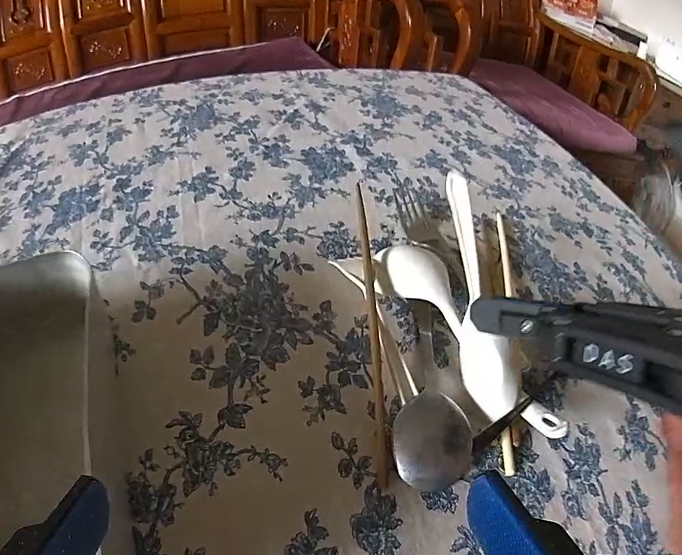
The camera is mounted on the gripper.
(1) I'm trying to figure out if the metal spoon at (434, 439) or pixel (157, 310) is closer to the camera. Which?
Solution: the metal spoon at (434, 439)
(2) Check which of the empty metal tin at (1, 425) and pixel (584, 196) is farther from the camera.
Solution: pixel (584, 196)
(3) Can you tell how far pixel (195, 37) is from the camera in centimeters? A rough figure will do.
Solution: 105 centimeters
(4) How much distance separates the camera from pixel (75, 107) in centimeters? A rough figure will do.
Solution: 50 centimeters
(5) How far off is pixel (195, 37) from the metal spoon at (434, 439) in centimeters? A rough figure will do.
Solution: 120 centimeters
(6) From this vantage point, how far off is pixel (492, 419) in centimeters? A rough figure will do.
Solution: 22 centimeters
